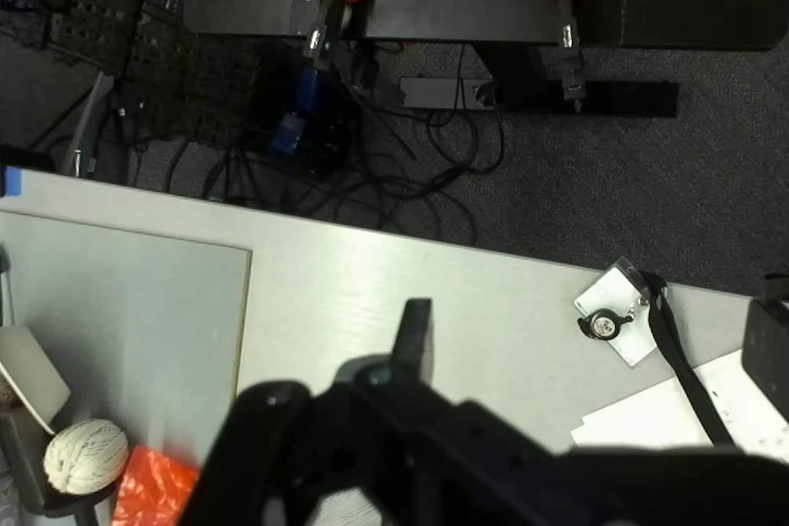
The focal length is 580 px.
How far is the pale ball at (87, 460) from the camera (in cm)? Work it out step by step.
Actual size ≈ 8.2 cm
Edges: (74, 424), (99, 491)
Size in pixels = sqrt((99 - 74)^2 + (491 - 424)^2) = 72 px
Depth = focal length * actual size / size in pixels = 580 * 8.2 / 72 = 66.1 cm
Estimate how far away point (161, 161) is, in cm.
163.5
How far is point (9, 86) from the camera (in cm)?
180.2
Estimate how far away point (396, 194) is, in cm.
143.1
